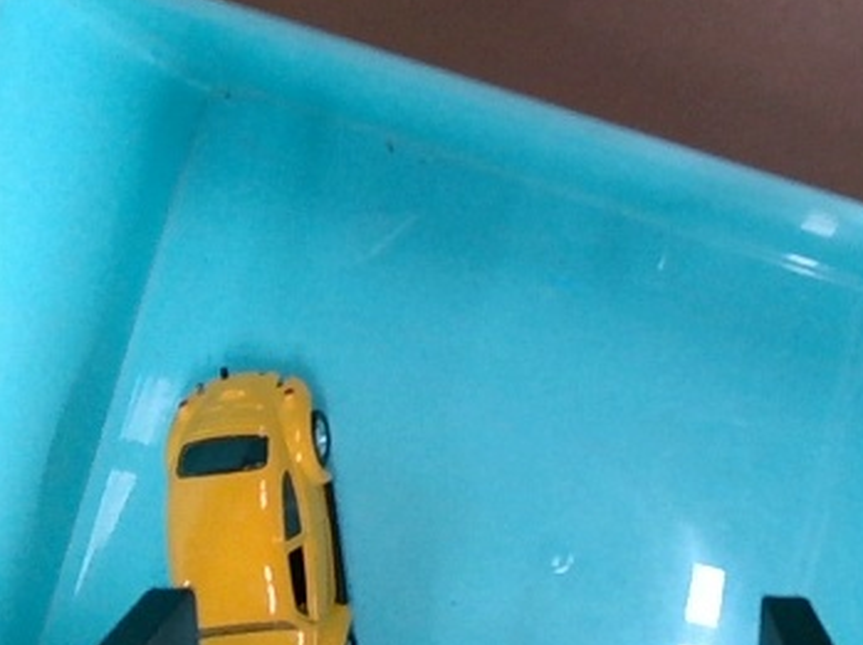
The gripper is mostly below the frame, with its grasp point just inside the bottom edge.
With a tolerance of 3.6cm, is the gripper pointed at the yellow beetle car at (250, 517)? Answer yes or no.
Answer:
no
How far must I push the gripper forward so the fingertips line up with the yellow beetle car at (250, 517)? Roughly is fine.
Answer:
11cm
